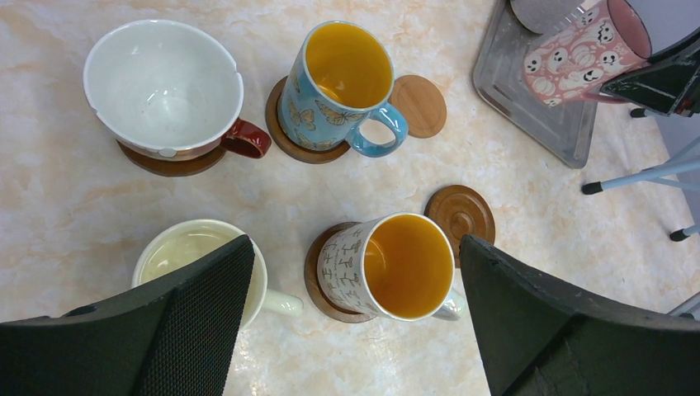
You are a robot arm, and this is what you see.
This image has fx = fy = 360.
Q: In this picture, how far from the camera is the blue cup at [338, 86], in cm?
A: 37.1 centimetres
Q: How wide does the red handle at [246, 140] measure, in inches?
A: 1.4 inches
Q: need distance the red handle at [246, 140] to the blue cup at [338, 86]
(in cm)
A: 12.2 centimetres
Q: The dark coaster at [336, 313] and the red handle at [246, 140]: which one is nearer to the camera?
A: the red handle
